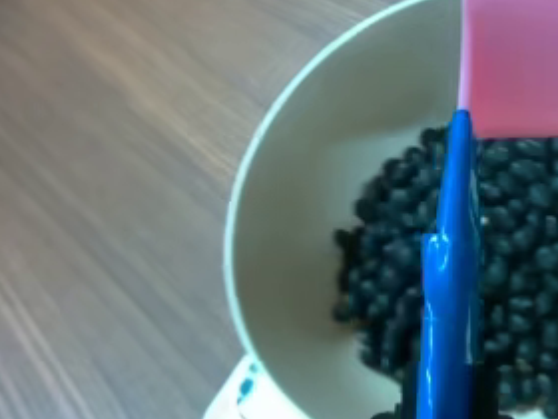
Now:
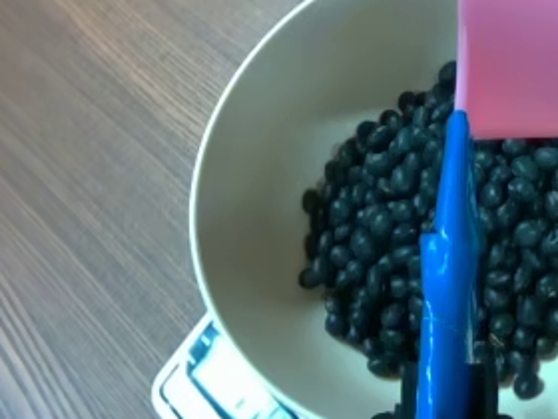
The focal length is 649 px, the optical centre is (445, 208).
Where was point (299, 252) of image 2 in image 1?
[332, 286]
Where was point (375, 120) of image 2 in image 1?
[399, 157]
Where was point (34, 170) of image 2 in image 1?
[92, 222]
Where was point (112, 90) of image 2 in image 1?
[159, 143]
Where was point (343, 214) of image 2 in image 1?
[371, 248]
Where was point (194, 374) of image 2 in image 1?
[243, 411]
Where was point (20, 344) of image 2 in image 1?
[83, 386]
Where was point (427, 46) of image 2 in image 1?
[444, 84]
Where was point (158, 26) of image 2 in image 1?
[199, 81]
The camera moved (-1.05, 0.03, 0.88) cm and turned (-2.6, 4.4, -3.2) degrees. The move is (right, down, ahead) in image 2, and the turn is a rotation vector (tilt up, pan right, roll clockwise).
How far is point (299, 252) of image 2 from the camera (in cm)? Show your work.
Match in image 1: (332, 286)
Lens distortion: small
With the camera's turn undone = (332, 286) rotated by (2.6, -4.4, 3.2) degrees = (277, 249)
Parallax in x = 277 - 299 = -22 px
Pixels from centre = 277 - 445 = -168 px
Depth = (focal length * move right - pixels from centre * move ahead) / parallax = (649 * (-1.05) - (-168) * 0.88) / (-22) = (-681.45 - (-147.84)) / (-22) = -533.61 / (-22) = 24.3 cm
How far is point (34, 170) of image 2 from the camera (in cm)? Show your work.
Match in image 1: (92, 222)
Lens distortion: small
With the camera's turn undone = (92, 222) rotated by (2.6, -4.4, 3.2) degrees = (25, 170)
Parallax in x = 25 - 34 = -9 px, too small to triangulate
Depth by eye ≈ 36.8 cm
